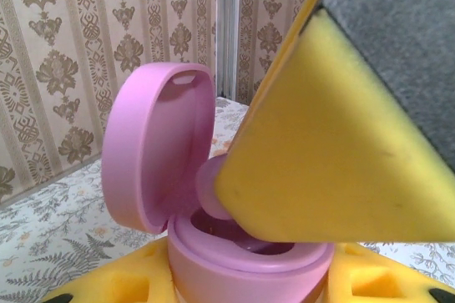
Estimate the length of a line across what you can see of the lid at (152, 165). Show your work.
True size: about 3.7 cm
Edges: (141, 230), (171, 62)
Size in the image = sqrt((171 - 141)^2 + (230 - 62)^2) = 171 px
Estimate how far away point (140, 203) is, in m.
0.062
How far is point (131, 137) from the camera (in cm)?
5.8
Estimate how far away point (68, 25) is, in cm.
50.9
